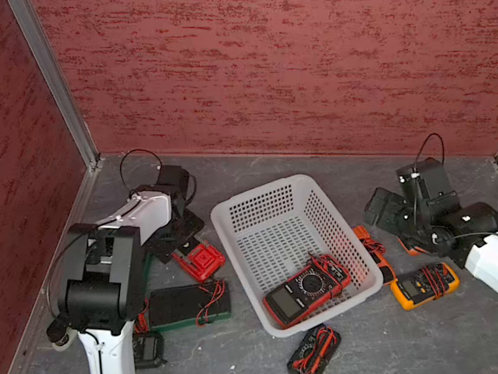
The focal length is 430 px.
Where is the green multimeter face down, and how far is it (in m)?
(210, 299), 0.910 m
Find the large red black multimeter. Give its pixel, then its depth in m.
(324, 277), 0.937 m
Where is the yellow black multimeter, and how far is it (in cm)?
(412, 289), 93.9 cm
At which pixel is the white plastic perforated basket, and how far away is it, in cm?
(300, 226), 107.2 cm
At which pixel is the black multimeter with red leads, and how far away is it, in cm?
(312, 356), 83.3 cm
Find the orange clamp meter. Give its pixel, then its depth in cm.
(376, 248), 98.3 cm
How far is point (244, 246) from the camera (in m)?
1.038
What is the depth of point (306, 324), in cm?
81.8
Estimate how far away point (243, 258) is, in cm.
101.6
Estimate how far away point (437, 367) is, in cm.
86.9
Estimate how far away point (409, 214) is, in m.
0.688
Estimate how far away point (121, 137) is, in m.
1.225
